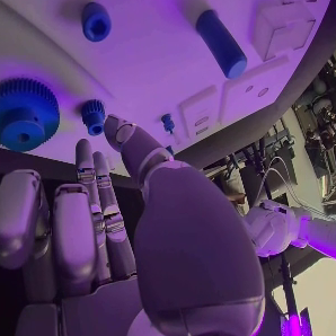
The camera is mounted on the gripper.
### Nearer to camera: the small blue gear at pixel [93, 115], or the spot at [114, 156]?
The small blue gear at pixel [93, 115]

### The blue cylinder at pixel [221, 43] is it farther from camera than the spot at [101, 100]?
No

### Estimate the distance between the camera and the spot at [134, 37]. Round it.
Around 9 centimeters

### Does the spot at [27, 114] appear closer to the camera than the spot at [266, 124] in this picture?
Yes

